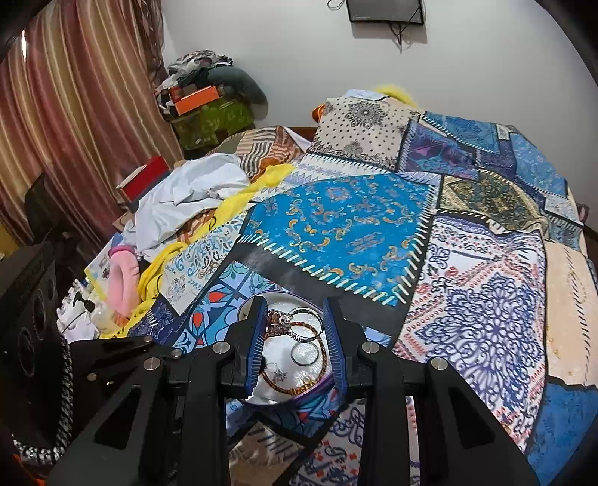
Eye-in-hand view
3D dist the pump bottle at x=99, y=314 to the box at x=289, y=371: 0.518 m
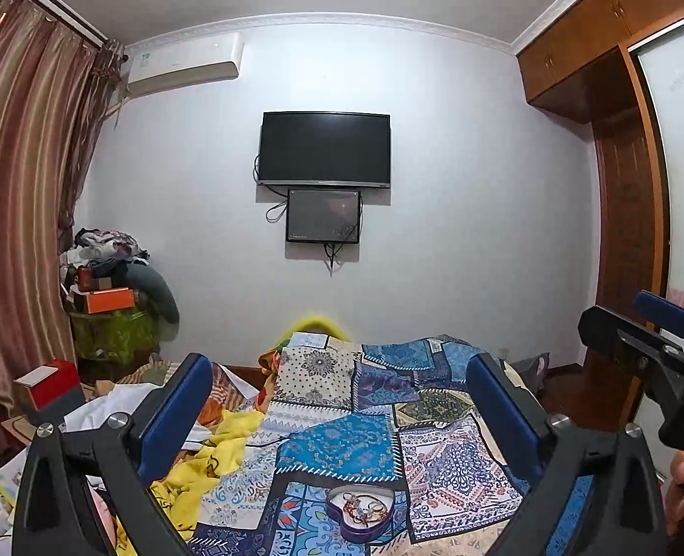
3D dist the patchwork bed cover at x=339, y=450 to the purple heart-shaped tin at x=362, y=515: 0.184 m
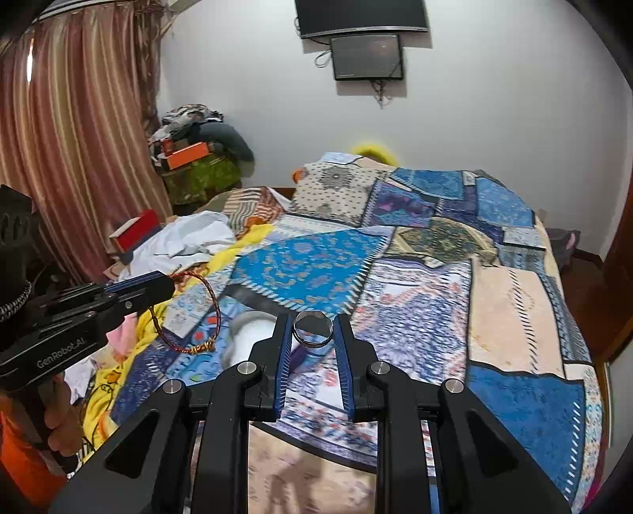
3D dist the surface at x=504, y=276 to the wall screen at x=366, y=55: 1.309 m
